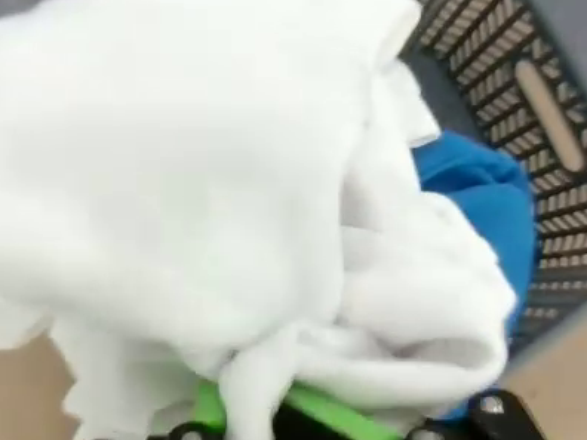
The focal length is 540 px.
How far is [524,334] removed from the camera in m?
0.279

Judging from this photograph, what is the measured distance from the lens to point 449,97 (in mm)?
410

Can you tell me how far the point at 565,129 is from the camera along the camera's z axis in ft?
1.131

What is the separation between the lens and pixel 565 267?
0.354 meters

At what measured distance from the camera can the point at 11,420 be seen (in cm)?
32.3

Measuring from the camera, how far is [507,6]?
0.319m

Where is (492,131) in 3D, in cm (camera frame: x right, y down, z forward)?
(15.5, -6.9, 39.4)

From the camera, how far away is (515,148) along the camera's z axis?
0.380 meters

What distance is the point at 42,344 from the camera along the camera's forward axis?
0.336 m

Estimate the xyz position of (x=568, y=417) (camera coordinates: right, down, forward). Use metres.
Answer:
(0.231, 0.163, 0.388)

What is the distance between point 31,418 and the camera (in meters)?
0.326
